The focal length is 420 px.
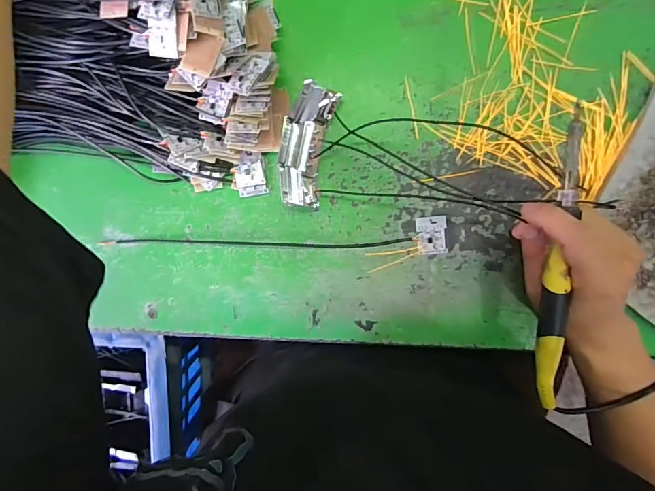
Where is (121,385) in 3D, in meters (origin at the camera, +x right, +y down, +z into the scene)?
(-0.333, 0.227, 0.661)

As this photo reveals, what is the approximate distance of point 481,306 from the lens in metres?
0.364

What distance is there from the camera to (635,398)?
1.067 ft

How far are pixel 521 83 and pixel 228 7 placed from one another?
0.782 feet

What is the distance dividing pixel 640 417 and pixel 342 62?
1.200 ft

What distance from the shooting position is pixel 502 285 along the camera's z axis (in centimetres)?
36.0

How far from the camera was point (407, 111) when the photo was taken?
1.147 feet

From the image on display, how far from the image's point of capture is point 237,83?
12.35 inches

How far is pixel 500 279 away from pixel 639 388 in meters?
0.123

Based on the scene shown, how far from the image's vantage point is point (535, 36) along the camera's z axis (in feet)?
1.107

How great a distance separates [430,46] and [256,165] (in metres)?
0.174

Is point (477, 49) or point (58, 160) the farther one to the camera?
point (58, 160)

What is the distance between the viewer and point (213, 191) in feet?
1.202

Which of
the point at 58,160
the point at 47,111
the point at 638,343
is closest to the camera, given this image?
the point at 638,343

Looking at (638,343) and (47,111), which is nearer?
(638,343)

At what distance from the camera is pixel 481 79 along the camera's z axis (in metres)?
0.343

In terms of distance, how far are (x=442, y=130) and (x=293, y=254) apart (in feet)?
0.540

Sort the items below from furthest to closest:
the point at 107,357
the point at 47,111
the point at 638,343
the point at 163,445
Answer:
the point at 107,357 > the point at 163,445 > the point at 47,111 > the point at 638,343

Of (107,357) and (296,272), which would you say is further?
(107,357)

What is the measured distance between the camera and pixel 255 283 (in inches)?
14.82

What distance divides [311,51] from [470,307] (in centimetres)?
25.8

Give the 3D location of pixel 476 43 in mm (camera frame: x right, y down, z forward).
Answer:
(120, -163, 341)

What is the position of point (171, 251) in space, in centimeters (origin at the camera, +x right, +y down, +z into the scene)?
(-14.4, 0.6, 37.8)
